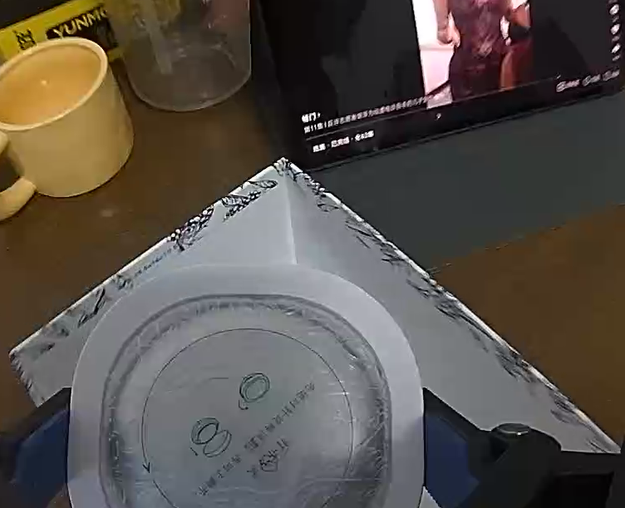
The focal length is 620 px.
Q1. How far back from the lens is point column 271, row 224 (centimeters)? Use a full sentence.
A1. In camera coordinates, point column 271, row 224 has a depth of 30.5 centimeters.

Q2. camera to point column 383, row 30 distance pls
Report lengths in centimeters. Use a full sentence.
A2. Along the camera's viewing axis, point column 383, row 30 is 37.1 centimeters out.

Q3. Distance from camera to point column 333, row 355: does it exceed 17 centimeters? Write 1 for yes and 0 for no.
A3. 0

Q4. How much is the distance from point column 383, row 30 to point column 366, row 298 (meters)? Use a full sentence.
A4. A string stretched from point column 383, row 30 to point column 366, row 298 would measure 0.284 meters.

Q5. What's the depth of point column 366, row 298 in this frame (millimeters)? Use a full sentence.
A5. The range from the camera to point column 366, row 298 is 132 millimeters.

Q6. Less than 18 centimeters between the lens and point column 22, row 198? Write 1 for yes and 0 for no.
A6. 0

